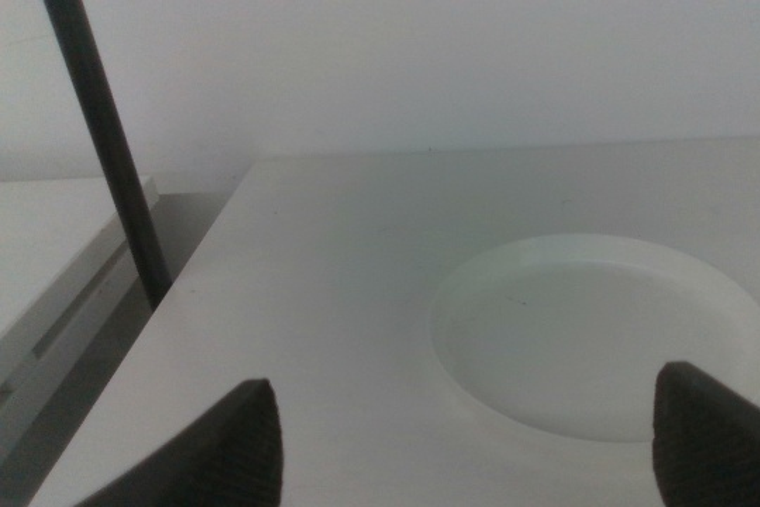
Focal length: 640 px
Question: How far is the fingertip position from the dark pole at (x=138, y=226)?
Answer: I'd put it at 0.361 metres.

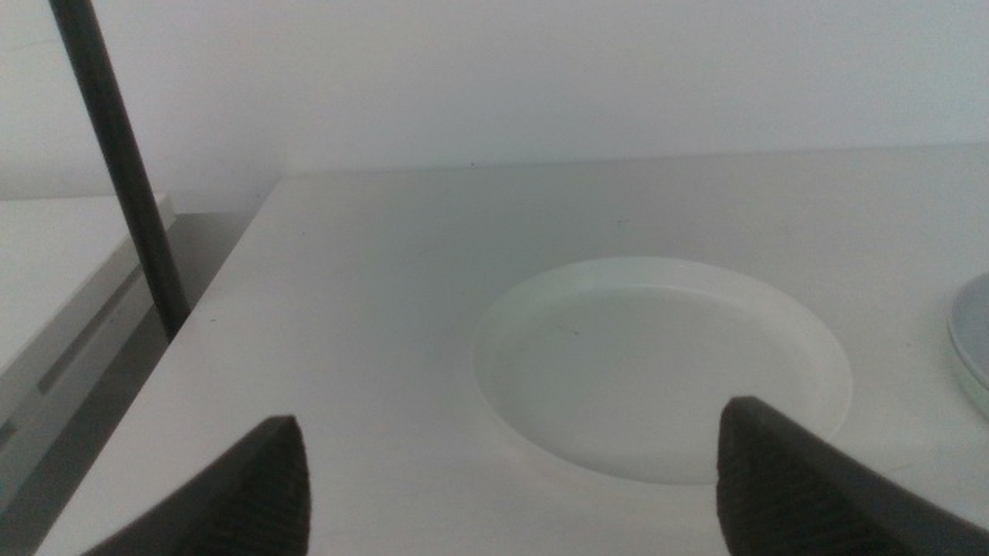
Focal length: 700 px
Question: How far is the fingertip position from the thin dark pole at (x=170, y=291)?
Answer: I'd put it at 0.369 metres.

